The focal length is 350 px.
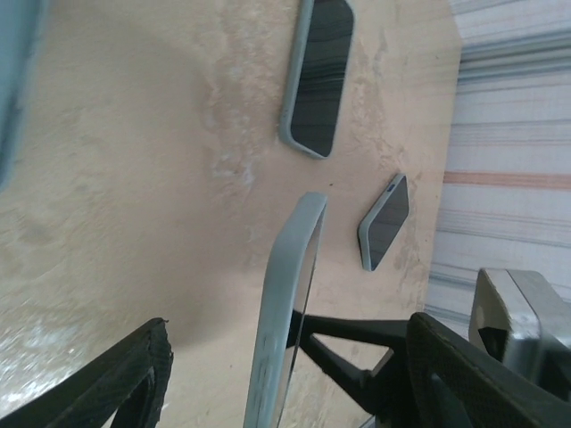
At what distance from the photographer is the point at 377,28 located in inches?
15.88

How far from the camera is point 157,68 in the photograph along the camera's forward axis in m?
0.19

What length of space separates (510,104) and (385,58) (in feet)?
1.47

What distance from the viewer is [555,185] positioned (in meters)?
0.66

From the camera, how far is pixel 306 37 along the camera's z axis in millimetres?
280

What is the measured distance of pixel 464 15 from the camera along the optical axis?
63.6 cm

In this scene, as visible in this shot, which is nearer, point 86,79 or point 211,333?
point 86,79

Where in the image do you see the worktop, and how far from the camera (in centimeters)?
(134, 179), 18.9 centimeters

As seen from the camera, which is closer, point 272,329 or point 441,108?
point 272,329

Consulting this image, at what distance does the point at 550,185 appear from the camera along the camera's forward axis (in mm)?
661

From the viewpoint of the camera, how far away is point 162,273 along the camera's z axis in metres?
0.21

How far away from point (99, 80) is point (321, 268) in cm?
26.1

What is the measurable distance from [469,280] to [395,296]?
0.880 feet

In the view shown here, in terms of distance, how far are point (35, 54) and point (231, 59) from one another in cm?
11.8

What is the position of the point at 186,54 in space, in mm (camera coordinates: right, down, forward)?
(-57, -94, 207)

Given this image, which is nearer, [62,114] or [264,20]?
[62,114]

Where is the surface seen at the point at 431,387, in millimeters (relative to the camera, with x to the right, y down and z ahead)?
(36, 42, 83)

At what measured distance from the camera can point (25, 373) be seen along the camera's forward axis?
0.16 meters
